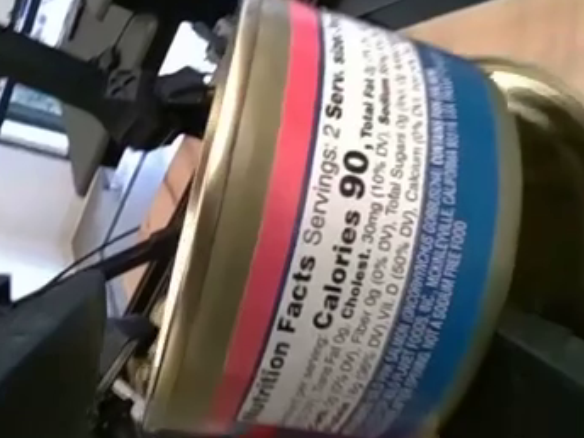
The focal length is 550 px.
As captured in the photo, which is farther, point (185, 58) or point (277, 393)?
point (185, 58)

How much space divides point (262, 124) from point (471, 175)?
3.0 centimetres

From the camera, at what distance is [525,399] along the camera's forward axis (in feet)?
0.249

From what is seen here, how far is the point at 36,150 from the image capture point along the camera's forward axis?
10.643ft

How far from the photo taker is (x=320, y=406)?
3.29 inches

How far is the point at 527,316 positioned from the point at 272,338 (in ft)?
0.127

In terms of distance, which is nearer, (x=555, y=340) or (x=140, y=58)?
(x=555, y=340)

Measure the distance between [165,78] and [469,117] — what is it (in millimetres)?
552

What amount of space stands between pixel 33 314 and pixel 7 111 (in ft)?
11.399

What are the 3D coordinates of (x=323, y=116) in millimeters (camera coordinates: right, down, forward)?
(4, -14, 75)

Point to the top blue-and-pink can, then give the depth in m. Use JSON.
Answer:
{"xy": [357, 233], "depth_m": 0.075}

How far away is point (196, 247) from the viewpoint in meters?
0.073

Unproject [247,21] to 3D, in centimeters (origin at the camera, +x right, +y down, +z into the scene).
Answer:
(-0.7, -2.8, 7.8)

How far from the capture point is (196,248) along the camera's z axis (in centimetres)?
7.3

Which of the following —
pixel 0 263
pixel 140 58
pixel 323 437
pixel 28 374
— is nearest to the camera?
pixel 28 374

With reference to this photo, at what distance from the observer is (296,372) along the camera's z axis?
8.0 cm

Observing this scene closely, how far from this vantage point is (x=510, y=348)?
0.079 m

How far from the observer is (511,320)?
86mm
